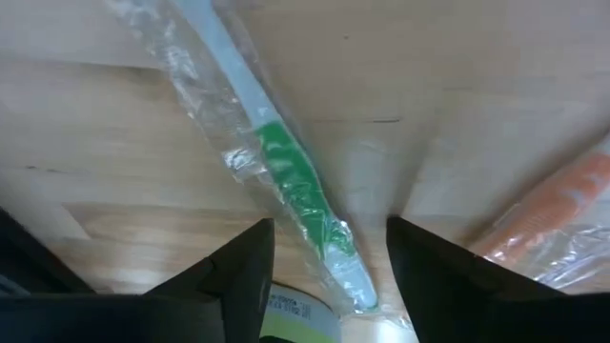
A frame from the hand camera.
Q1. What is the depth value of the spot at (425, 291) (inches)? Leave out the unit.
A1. 3.1

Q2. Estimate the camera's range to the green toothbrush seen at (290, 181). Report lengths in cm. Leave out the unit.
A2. 9.6

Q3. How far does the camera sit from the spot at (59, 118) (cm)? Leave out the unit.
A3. 9.0

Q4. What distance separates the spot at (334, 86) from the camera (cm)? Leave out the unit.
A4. 7.4

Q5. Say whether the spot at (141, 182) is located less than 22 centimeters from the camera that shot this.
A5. Yes.

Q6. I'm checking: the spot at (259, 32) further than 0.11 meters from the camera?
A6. No.

